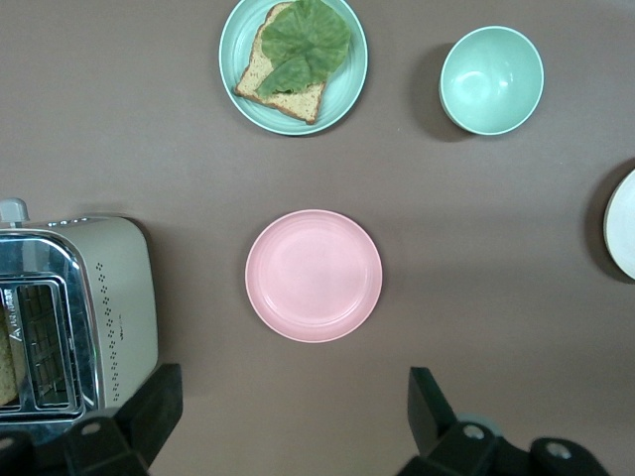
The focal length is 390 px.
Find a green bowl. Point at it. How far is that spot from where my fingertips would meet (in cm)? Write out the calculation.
Where the fingertips would meet: at (296, 387), depth ≈ 16.4 cm
Green bowl: at (492, 73), depth ≈ 52.7 cm
Ahead = object depth − fingertip depth = 52.7 − 16.4 = 36.3 cm
Right of the fingertips ≈ 24.8 cm
Down from the fingertips ≈ -29.5 cm
Total distance = √(ahead² + right² + down²) = √(36.3² + 24.8² + (-29.5)²) = 52.9 cm
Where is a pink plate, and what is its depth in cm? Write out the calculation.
Location: (314, 263)
Edge pixels: (245, 275), (381, 275)
Apparent span = 381 − 245 = 136 px
True span ≈ 19.8 cm
Distance = focal length × true span ÷ apparent span = 390 × 19.8 ÷ 136 = 56.8 cm
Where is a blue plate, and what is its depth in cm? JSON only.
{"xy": [344, 84], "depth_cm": 52.6}
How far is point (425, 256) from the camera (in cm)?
57.6
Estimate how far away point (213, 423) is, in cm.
60.9
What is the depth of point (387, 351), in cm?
59.8
